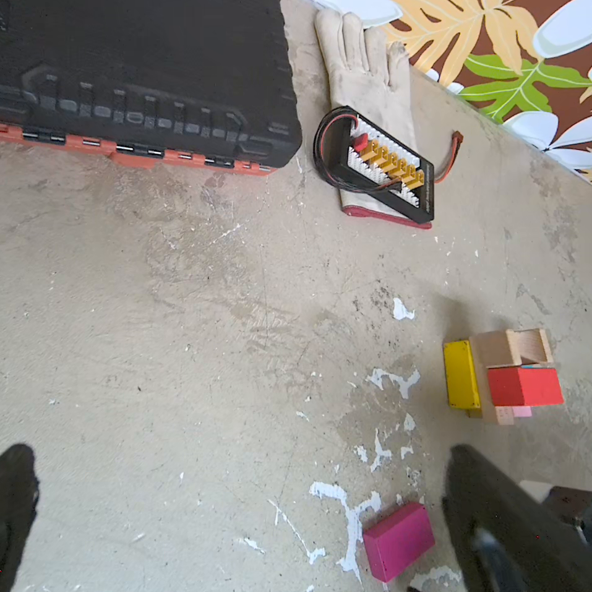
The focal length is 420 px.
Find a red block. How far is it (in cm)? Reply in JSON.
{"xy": [521, 385], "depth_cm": 35.8}
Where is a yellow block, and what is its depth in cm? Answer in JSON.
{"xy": [459, 359], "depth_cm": 41.3}
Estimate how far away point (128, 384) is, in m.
0.278
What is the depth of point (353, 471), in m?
0.339
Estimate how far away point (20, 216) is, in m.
0.276
